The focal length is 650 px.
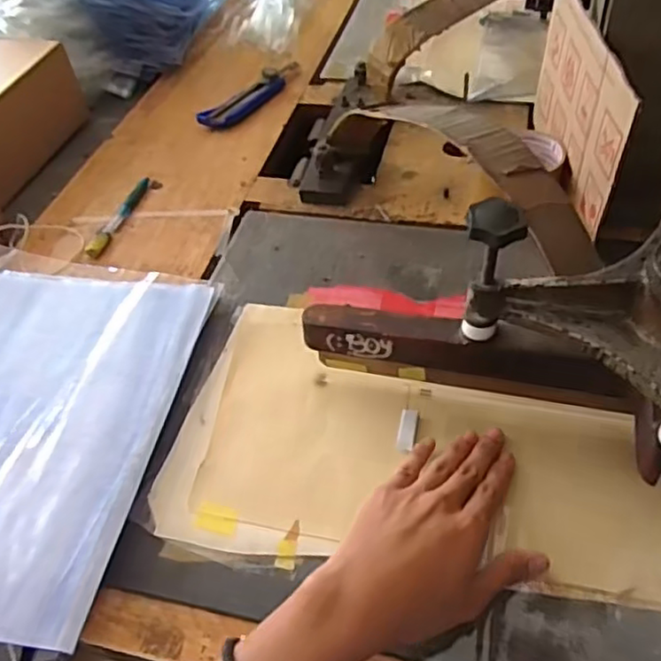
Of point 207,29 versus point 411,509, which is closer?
point 411,509

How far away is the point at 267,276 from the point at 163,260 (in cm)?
11.4

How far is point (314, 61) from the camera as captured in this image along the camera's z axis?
0.918 meters

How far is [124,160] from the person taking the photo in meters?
0.791

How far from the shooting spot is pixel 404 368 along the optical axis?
1.635ft

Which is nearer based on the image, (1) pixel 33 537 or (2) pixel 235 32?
(1) pixel 33 537

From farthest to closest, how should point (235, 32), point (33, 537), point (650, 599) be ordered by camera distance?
point (235, 32) → point (33, 537) → point (650, 599)

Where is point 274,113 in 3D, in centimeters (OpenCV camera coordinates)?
(-7.2, -27.5, 83.0)

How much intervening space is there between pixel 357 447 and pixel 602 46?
1.252 ft

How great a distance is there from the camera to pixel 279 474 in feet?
1.523

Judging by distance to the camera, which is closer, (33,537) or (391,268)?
(33,537)

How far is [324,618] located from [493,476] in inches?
6.18

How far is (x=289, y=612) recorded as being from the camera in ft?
1.150

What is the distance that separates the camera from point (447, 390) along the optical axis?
19.89 inches

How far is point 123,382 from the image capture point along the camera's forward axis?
0.517 metres

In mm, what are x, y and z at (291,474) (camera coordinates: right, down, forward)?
(-27, 102, 464)

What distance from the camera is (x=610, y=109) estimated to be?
0.521m

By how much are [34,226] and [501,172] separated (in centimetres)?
49.0

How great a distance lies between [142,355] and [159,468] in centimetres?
10.4

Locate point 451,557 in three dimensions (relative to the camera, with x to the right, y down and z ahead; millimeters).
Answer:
(69, 130, 374)

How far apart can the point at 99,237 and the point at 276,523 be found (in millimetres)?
384

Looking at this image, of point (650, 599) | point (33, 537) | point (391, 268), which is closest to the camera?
point (650, 599)

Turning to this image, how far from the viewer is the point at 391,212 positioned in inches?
26.33
